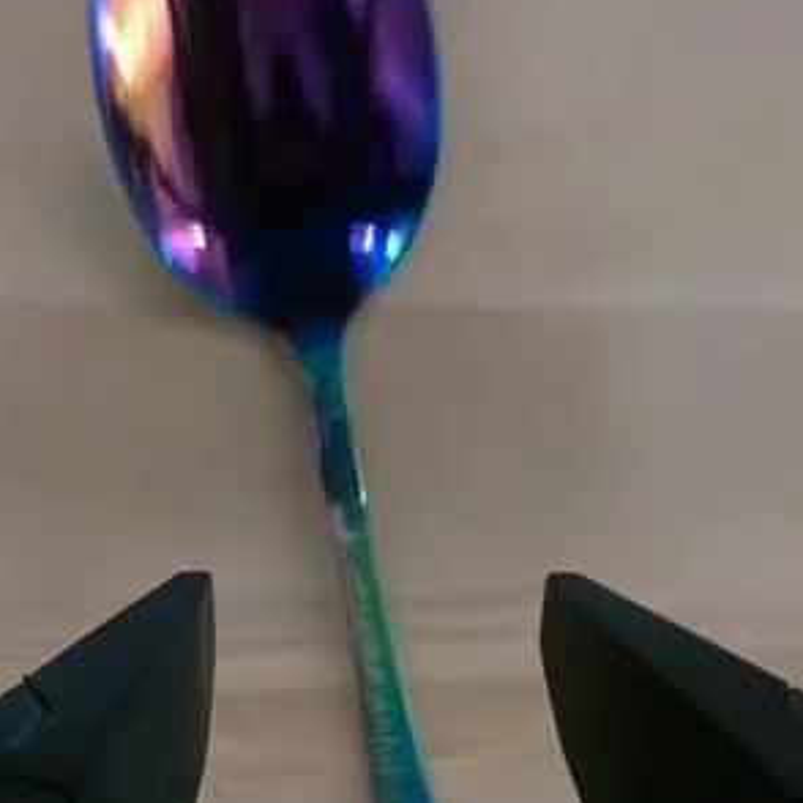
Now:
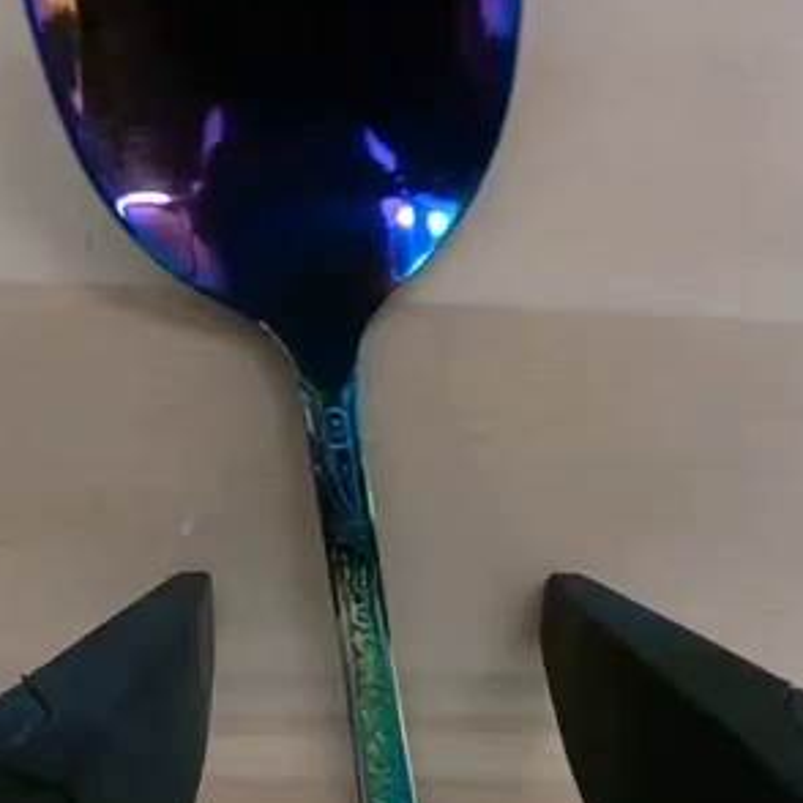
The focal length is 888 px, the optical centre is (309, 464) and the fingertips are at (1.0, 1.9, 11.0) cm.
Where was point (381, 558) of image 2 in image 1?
[371, 515]
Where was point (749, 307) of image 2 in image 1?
[629, 303]
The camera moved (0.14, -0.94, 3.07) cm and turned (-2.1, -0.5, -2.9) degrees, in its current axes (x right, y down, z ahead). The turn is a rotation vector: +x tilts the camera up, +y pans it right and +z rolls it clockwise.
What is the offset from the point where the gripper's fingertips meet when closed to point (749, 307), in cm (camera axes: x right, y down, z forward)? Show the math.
Match in image 1: (629, 303)
Lens distortion: small
With the camera's turn undone = (629, 303) rotated by (2.1, 0.5, 2.9) degrees = (649, 285)
Parallax in x = 649 - 749 = -100 px
Pixels from centre = 649 - 309 = 340 px
Depth = (focal length * move right - pixels from centre * move ahead) / parallax = (888 * 0.14 - 340 * 3.07) / (-100) = (124.32 - 1043.8) / (-100) = -919.48 / (-100) = 9.2 cm
Right of the camera = (x - centre x) * depth / focal length = (749 - 309) * 9.2 / 888 = 4.6 cm
Down from the camera = (y - centre y) * depth / focal length = (307 - 464) * 9.2 / 888 = -1.6 cm
Offset = (right, down, depth) - fingertips = (4.6, -1.6, 9.2) - (1.0, 1.9, 11.0) = (3.6, -3.5, -1.8) cm
Between the fingers? no
